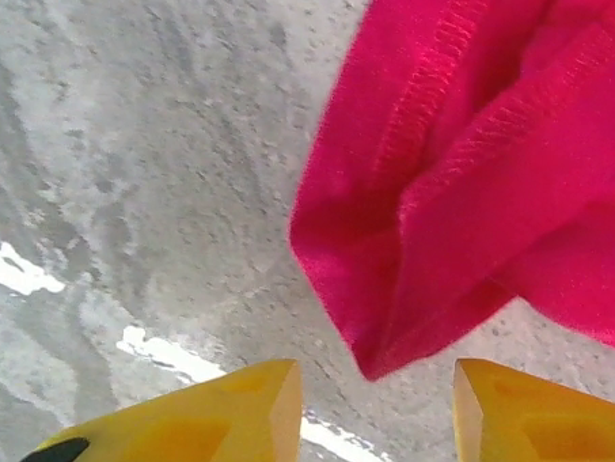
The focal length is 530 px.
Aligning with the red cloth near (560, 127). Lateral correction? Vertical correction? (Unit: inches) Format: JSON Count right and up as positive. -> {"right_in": 1.4, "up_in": 1.5}
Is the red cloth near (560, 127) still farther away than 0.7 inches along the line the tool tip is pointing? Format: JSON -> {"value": true}
